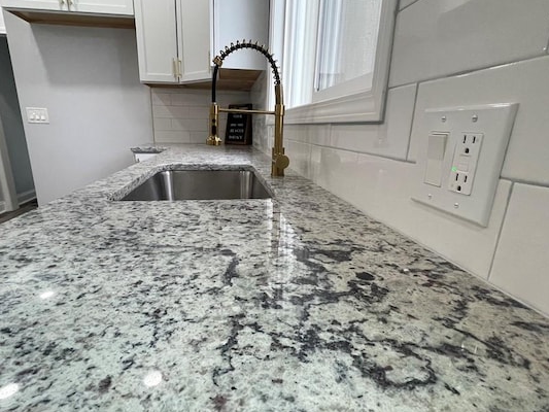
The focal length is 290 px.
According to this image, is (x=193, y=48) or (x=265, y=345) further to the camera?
(x=193, y=48)

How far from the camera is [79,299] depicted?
291 mm

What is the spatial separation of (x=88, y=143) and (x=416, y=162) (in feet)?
10.4

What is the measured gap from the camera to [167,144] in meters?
2.74

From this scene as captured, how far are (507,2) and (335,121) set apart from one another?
0.45 m

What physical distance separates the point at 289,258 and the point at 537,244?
0.27 m

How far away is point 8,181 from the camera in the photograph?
3413mm

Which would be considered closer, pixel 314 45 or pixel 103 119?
pixel 314 45

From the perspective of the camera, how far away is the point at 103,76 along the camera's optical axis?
2.74m

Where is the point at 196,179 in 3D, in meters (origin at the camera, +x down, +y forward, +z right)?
(-0.12, 1.29, -0.35)

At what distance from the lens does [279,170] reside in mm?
1050

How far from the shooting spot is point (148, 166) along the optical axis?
1.17 meters

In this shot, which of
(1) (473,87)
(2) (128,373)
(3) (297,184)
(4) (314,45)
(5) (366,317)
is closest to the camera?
(2) (128,373)

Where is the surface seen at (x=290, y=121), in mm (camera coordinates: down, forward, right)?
(-360, 1242, 67)

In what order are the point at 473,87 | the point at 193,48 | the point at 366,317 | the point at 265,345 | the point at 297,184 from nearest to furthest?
the point at 265,345
the point at 366,317
the point at 473,87
the point at 297,184
the point at 193,48

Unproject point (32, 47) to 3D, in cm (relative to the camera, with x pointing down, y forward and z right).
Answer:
(-144, 258, -220)

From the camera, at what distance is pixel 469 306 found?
1.04 ft

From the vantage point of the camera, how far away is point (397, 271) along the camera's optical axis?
393 mm

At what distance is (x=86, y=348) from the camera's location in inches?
8.9

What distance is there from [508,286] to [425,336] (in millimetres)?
150

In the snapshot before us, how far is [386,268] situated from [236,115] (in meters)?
2.51

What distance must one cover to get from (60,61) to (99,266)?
322 centimetres
